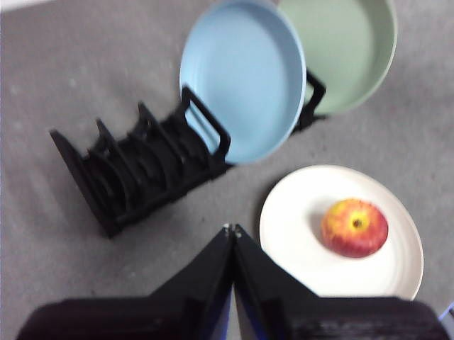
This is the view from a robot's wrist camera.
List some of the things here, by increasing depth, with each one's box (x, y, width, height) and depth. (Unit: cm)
red apple: [321, 198, 67, 60]; 36.0 cm
black dish rack: [50, 72, 276, 165]; 40.1 cm
light blue plate: [179, 0, 127, 164]; 41.7 cm
white plate: [260, 165, 163, 135]; 42.2 cm
light green plate: [279, 0, 118, 114]; 45.4 cm

